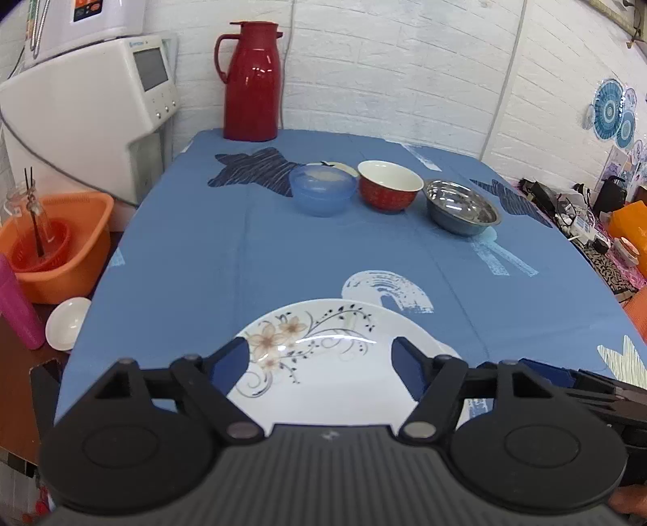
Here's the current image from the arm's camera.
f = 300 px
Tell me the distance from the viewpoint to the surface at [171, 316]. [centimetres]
About 25.8 centimetres from the camera.

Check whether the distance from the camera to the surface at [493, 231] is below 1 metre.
yes

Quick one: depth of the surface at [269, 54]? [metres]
It's roughly 0.538 metres from the lens.

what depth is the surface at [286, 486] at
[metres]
Approximately 0.043 metres.

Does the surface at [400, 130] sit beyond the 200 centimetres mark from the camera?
no

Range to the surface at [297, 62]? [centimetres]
Its depth is about 63.2 centimetres.

